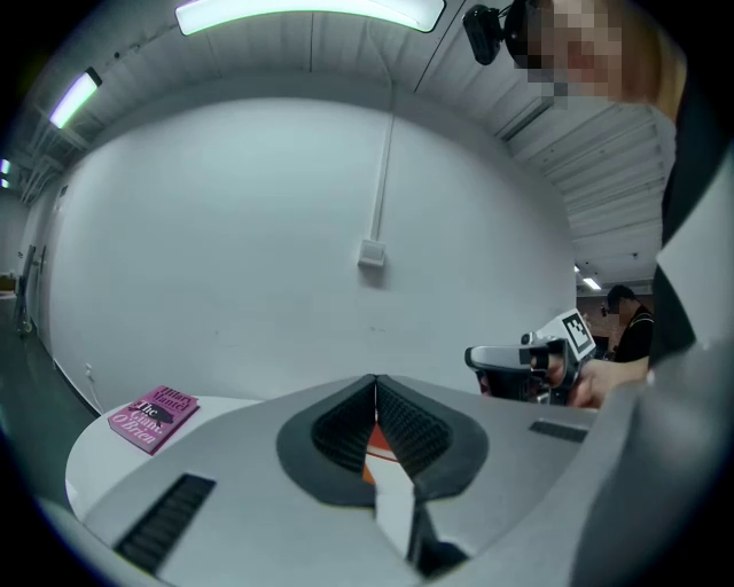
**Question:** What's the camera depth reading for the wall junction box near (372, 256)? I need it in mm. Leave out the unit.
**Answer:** 584

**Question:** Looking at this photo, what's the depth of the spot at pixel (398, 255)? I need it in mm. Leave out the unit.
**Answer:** 653

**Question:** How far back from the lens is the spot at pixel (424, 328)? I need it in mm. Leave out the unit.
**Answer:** 659

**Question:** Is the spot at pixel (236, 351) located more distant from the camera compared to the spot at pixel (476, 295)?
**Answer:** nope

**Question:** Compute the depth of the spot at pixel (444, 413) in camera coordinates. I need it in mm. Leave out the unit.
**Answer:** 61

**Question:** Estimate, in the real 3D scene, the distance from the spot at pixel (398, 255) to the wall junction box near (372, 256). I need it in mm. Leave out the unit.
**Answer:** 125

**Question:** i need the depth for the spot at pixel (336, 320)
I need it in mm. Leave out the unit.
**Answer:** 591

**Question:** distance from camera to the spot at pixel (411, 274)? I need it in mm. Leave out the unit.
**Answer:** 659

